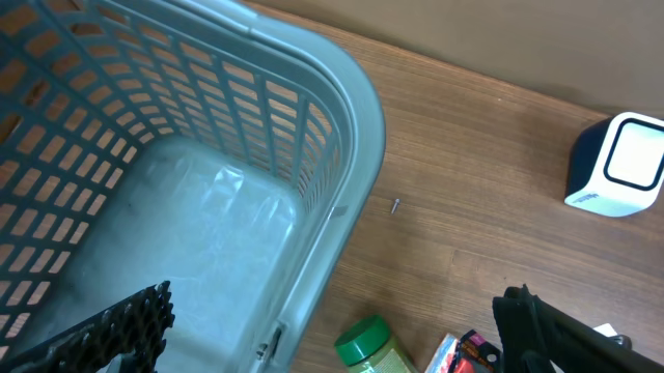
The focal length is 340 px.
**Forward distance along the gripper's pointing direction, fingertips to the grey basket @ x=148, y=83? I need it in cm. No need to be exact.**
Approx. 27 centimeters.

**In the gripper frame, what's the up/down move from the current aim to the grey basket @ x=148, y=83? I need it in cm. No need to be exact.**
Up by 2 centimeters.

**Sideways distance, fingertips to the grey basket @ x=148, y=83? I need it in cm. No need to be exact.**
Left by 18 centimeters.

